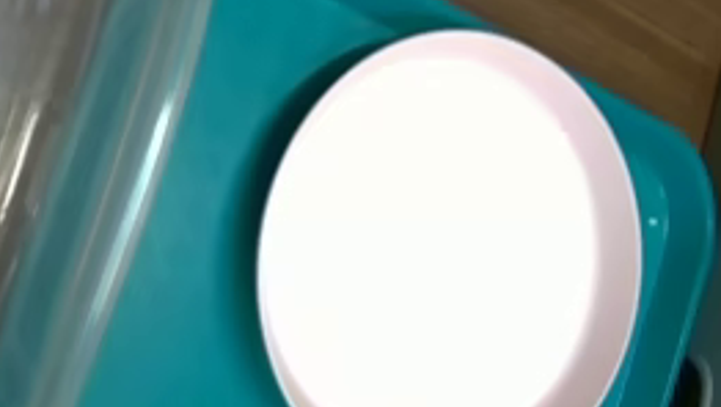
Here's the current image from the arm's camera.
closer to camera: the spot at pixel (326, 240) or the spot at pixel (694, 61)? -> the spot at pixel (326, 240)
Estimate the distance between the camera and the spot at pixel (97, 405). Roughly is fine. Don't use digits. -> three hundred seven millimetres
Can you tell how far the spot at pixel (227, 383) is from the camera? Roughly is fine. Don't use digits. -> three hundred thirty-three millimetres
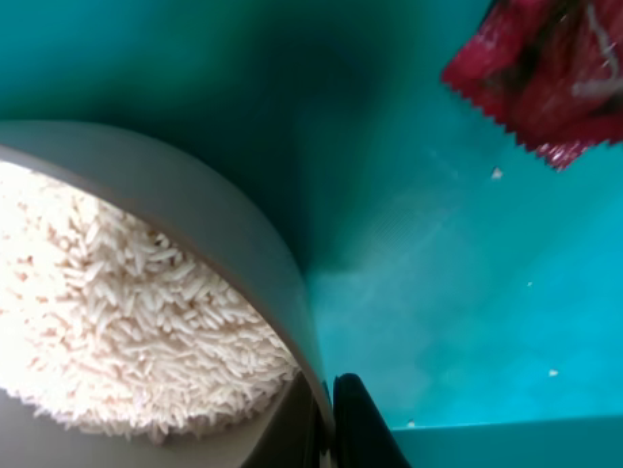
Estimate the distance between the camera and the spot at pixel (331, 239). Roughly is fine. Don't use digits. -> one hundred thirteen millimetres
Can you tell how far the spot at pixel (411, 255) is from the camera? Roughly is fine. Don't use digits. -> one hundred fourteen millimetres
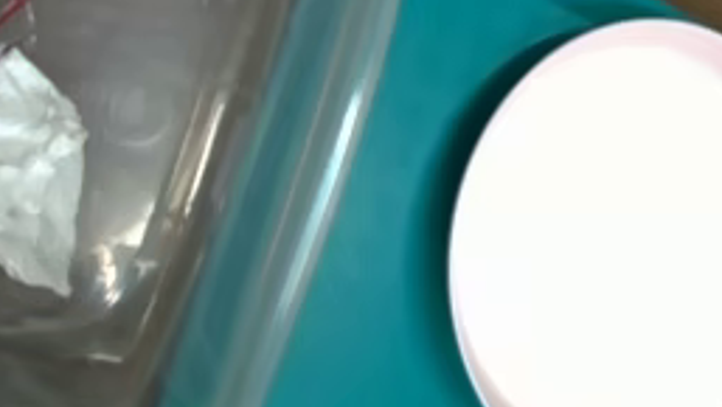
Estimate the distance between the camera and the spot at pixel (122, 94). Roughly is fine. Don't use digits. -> three hundred three millimetres
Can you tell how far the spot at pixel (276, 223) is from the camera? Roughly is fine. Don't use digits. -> two hundred twenty-two millimetres
